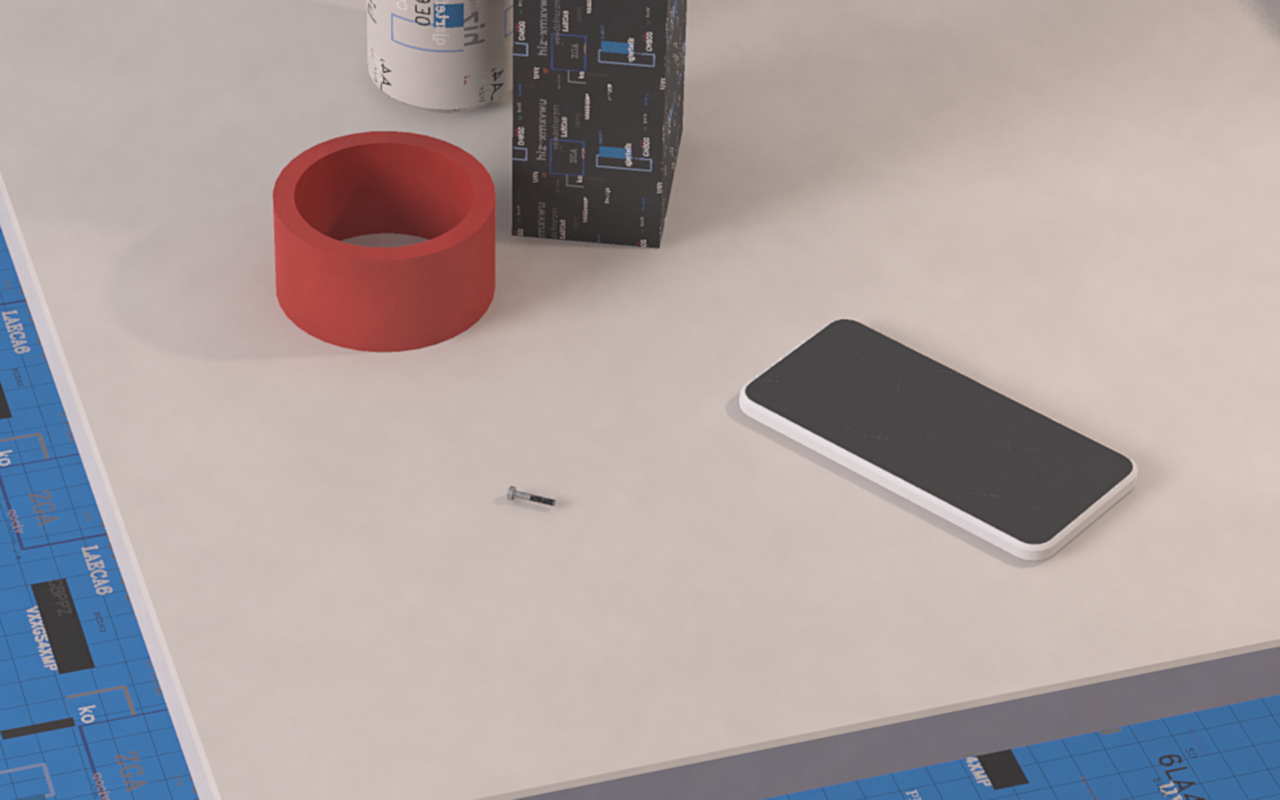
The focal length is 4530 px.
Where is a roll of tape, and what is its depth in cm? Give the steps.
Pixel: (386, 279)
Endpoints: (274, 242), (495, 242)
Span in pixels = 495 − 274 = 221 px
Real span ≈ 9.3 cm
Depth = focal length × real span / span in pixels = 4530 × 9.3 / 221 = 190.6 cm
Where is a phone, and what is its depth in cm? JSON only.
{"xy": [939, 438], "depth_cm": 185.3}
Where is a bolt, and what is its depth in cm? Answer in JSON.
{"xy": [528, 497], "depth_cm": 182.5}
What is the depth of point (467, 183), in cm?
192.6
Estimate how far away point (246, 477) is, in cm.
183.7
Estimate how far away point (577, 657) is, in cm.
175.4
